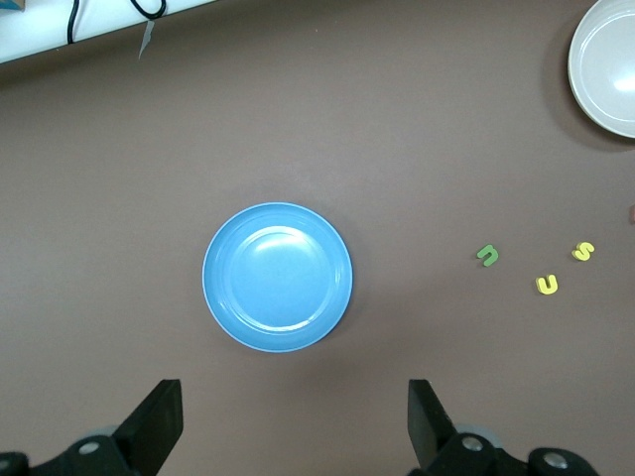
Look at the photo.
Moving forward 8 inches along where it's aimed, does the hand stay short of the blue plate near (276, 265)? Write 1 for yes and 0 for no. 1
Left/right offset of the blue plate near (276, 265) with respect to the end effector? 2.0 inches to the left
